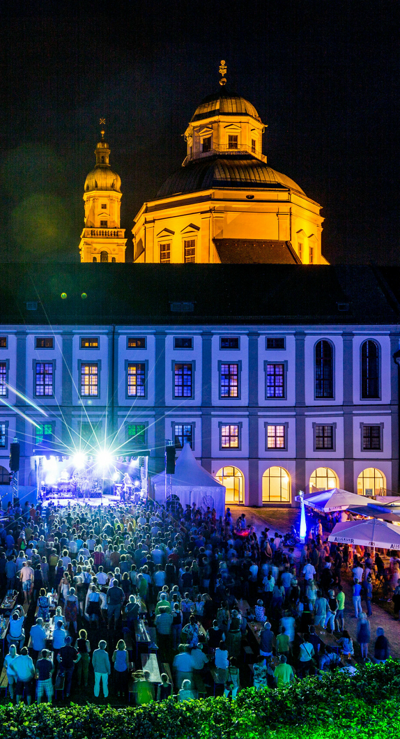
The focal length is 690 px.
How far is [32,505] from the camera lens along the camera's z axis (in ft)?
90.7

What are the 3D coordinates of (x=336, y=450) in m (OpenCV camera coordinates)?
(7.87, 4.69, 39.91)

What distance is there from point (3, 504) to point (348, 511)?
15213 mm

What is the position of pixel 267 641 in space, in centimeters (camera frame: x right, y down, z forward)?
(133, 536, 1364)

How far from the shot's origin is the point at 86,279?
4409 centimetres

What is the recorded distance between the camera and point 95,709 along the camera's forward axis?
9.13m

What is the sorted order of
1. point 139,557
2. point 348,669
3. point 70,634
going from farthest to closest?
point 139,557, point 70,634, point 348,669

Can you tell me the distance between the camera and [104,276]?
44.5m

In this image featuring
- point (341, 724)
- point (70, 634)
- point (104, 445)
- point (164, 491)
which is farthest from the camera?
point (104, 445)

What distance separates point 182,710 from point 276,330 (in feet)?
106

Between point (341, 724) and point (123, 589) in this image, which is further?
point (123, 589)

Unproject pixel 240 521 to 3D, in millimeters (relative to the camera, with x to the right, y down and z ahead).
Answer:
(1611, 5989, 27281)

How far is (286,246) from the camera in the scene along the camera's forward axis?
52.4m

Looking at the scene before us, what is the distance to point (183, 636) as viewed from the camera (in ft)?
45.0

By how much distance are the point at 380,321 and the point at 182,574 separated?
2726 cm

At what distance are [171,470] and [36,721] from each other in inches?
827

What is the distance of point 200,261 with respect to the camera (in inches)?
2181

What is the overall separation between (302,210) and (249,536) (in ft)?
132

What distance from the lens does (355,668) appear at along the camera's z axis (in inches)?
442

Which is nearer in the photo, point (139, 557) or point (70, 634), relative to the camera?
point (70, 634)

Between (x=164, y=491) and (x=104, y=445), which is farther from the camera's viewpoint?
(x=104, y=445)

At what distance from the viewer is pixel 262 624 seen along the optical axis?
1598cm

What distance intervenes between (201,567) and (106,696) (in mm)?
6022
